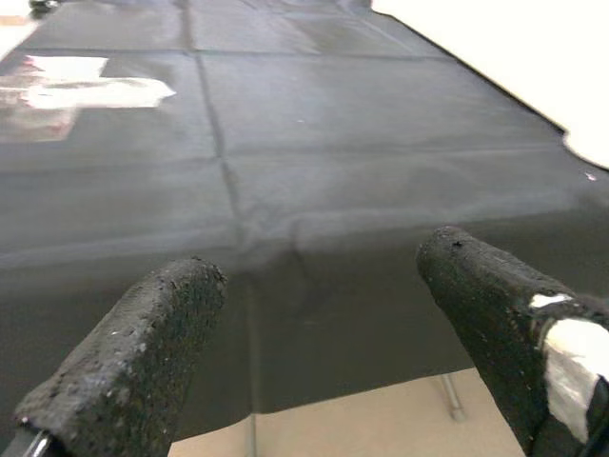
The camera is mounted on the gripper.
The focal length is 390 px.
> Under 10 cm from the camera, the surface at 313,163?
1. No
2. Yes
1
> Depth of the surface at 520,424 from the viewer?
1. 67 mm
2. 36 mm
1
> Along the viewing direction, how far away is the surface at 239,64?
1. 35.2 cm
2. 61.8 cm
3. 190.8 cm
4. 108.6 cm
1
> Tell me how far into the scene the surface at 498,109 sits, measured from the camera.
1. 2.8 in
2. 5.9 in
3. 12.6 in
3
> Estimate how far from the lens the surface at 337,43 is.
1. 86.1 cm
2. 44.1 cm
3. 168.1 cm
2
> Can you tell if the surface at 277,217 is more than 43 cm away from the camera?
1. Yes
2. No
2
